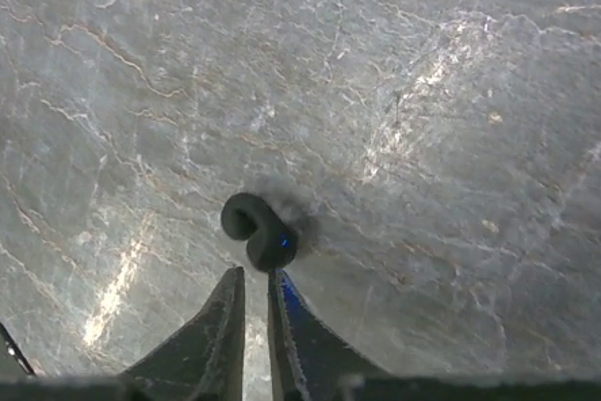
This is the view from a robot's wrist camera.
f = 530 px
Quick one: depth of the black earbud? Reply in plain English.
From where the picture was taken, the black earbud is about 16.7 centimetres away.
